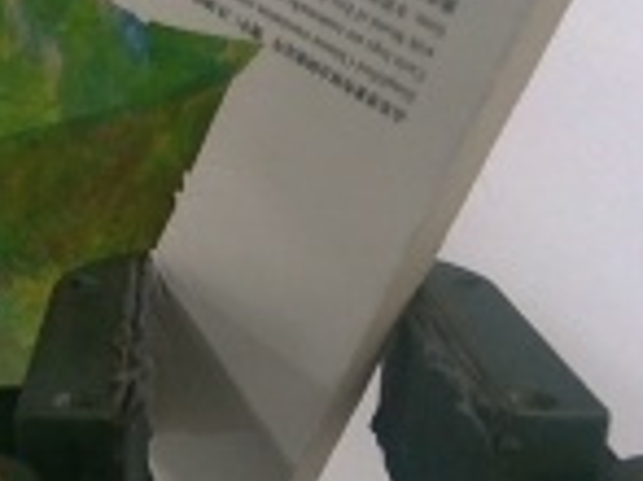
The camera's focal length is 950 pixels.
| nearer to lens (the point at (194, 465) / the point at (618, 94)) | point at (194, 465) |
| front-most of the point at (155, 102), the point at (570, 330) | point at (155, 102) |
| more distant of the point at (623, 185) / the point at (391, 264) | point at (623, 185) |
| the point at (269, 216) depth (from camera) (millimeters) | 90 |
